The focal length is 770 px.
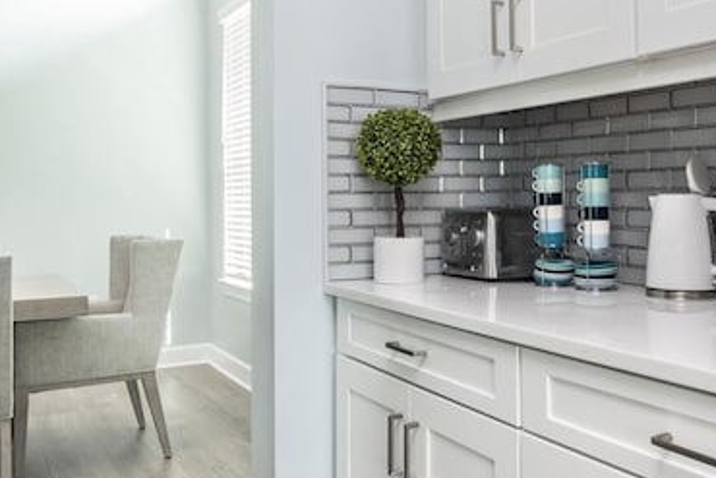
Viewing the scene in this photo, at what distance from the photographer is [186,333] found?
17.5 ft

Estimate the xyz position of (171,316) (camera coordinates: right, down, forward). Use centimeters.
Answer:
(-122, 50, 530)

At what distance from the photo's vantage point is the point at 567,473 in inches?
48.5

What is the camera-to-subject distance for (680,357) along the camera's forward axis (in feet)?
3.36

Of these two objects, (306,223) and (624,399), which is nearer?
(624,399)

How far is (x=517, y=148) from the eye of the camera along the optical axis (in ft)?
7.56

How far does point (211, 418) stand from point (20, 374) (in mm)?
1141

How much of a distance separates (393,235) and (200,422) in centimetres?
223

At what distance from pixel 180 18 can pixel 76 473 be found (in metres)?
3.13

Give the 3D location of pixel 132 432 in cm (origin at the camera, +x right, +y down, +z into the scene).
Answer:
(-106, 92, 389)

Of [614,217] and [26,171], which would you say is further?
[26,171]

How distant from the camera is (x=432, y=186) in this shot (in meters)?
2.21

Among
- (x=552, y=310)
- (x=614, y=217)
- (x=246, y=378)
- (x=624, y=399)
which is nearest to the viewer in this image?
(x=624, y=399)

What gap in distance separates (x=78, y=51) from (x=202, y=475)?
3032 mm

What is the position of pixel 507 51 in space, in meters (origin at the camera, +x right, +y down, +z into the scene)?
(0.36, -0.45, 1.78)

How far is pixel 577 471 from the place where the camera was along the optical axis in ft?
3.97

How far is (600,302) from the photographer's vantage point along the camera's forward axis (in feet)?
5.20

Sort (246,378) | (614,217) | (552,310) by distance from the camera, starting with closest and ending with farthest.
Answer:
(552,310) → (614,217) → (246,378)

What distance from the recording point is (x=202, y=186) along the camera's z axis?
5.38 meters

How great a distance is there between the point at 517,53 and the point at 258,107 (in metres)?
0.73

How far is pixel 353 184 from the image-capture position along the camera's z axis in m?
2.10

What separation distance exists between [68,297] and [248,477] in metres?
0.99

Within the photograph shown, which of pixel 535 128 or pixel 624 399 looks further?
pixel 535 128
